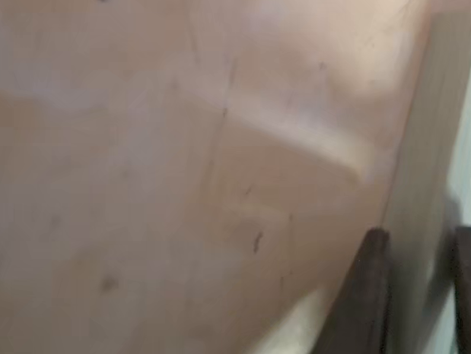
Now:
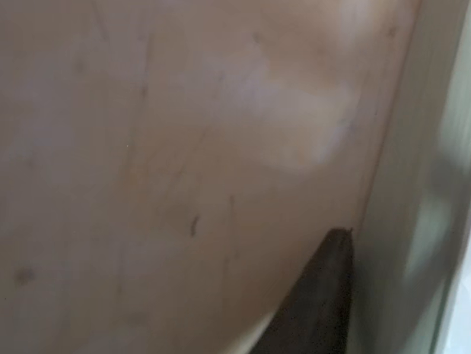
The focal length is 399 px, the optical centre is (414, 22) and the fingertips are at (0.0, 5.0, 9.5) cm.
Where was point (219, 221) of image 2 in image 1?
[278, 238]
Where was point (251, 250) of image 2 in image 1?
[303, 270]
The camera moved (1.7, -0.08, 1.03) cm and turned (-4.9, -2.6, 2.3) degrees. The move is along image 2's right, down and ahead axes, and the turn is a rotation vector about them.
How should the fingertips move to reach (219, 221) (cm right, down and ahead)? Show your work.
Match in image 1: (278, 238)
Lens distortion: small
Corrected for the turn = (278, 238) rotated by (4.9, 2.6, -2.3) degrees = (311, 198)
Disparity in x = 311 − 219 = 92 px
Pixels from centre = 311 − 414 = -103 px
Depth = (focal length × move right − pixels from centre × move ahead) / disparity = (399 × 1.7 − (-103) × 1.03) / 92 = (678.3 − (-106.09)) / 92 = 784.39 / 92 = 8.5 cm
Right of the camera ≈ -4.2 cm
Down from the camera ≈ 4.0 cm
From the fingertips = (right, down, depth) − fingertips = (-4.2, 4.0, 8.5) − (0.0, 5.0, 9.5) = (-4.2, -1.0, -1.0) cm
Is that point where the fingertips would close? maybe
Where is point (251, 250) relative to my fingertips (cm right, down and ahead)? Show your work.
Match in image 1: (303, 270)
Lens distortion: small
Corrected for the turn = (303, 270) rotated by (4.9, 2.6, -2.3) degrees = (336, 226)
Disparity in x = 336 − 251 = 85 px
Pixels from centre = 336 − 414 = -78 px
Depth = (focal length × move right − pixels from centre × move ahead) / disparity = (399 × 1.7 − (-78) × 1.03) / 85 = (678.3 − (-80.34)) / 85 = 758.64 / 85 = 8.9 cm
Right of the camera ≈ -3.7 cm
Down from the camera ≈ 4.8 cm
From the fingertips = (right, down, depth) − fingertips = (-3.7, 4.8, 8.9) − (0.0, 5.0, 9.5) = (-3.7, -0.2, -0.6) cm
Is that point where the fingertips would close? maybe
